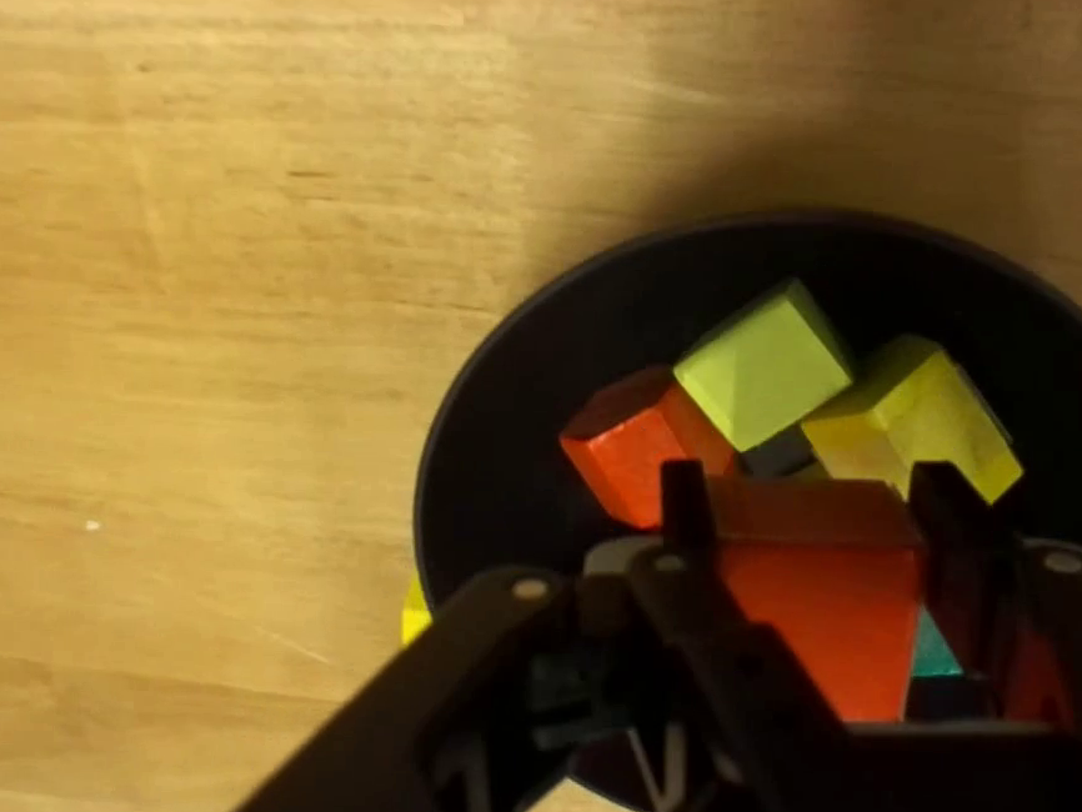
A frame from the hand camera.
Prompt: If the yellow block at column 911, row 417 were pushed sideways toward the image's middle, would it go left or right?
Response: left

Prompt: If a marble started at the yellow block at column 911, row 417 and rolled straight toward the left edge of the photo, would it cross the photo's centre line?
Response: yes

